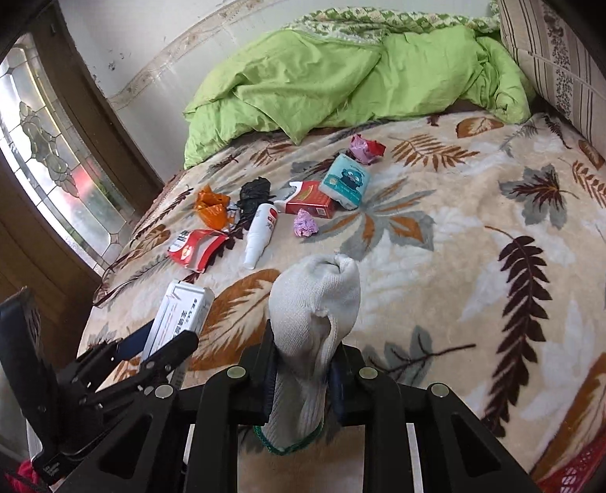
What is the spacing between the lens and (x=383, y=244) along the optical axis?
24.5 centimetres

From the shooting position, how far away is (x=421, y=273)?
7.97 inches

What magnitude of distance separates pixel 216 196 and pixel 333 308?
0.315 metres

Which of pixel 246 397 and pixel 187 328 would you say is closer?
pixel 246 397

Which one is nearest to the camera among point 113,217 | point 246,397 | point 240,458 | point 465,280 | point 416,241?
point 246,397

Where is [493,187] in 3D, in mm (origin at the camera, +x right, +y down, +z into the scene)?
(254, -84, 238)

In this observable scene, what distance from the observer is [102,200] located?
75.5cm

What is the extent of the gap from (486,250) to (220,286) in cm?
30.7

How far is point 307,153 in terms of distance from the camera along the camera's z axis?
475mm

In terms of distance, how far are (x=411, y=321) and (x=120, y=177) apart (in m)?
1.208

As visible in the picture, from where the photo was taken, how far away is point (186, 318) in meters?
0.173

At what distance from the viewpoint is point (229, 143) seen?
689mm

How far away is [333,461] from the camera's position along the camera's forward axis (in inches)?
4.66

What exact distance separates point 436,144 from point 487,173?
124mm

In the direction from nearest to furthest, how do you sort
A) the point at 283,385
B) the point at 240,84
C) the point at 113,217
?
the point at 283,385 → the point at 240,84 → the point at 113,217

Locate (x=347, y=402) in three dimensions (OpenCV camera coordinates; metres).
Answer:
(0.015, 0.051, 0.066)

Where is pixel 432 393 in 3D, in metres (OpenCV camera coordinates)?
(0.045, 0.049, 0.062)

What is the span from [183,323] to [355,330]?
14.3 centimetres

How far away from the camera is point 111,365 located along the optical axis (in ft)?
0.442

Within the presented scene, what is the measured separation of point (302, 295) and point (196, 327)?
0.407 ft

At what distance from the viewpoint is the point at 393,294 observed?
0.199 meters

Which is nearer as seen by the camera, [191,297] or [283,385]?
[283,385]

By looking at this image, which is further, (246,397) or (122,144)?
(122,144)
